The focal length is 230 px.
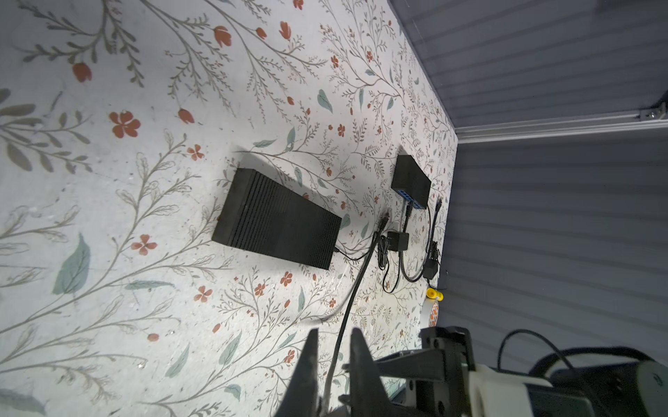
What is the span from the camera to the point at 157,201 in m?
0.176

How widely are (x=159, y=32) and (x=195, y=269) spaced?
0.562 ft

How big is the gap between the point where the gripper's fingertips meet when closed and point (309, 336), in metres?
0.009

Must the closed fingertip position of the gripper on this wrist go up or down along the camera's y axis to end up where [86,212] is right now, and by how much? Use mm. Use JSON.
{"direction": "up", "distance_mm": 48}

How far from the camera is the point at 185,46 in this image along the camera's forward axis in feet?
0.593

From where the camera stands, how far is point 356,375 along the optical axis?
0.070 metres

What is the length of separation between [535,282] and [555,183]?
269 millimetres

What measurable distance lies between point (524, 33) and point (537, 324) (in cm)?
66.4

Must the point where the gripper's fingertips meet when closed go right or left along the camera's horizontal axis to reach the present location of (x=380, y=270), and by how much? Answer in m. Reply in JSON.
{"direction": "right", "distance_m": 0.092}

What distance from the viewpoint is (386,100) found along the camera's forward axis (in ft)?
1.377

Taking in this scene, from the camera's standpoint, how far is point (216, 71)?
199 millimetres

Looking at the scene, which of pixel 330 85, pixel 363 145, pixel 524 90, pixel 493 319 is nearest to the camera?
pixel 330 85

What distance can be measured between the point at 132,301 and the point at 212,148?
0.405 feet

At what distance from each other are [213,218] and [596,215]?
881 mm

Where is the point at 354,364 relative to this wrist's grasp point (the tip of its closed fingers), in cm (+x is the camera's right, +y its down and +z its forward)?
(0.7, -0.5, -2.0)

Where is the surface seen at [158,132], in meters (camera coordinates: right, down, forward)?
(-0.129, -0.053, 0.173)

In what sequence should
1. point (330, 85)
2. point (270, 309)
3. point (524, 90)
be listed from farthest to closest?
1. point (524, 90)
2. point (330, 85)
3. point (270, 309)

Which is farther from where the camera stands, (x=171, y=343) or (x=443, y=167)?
(x=443, y=167)

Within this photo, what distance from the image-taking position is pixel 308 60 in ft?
0.904

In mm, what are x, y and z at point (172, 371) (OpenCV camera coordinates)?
(-134, 126, 194)

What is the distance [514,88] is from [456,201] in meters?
0.347

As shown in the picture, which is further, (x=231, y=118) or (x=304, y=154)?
(x=304, y=154)

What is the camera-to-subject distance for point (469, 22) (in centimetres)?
44.7

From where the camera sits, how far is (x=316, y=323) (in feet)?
1.078

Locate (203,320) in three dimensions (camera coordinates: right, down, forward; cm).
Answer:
(-11.7, 9.4, 21.0)

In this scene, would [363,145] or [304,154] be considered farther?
[363,145]

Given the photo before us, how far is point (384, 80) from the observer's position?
16.08 inches
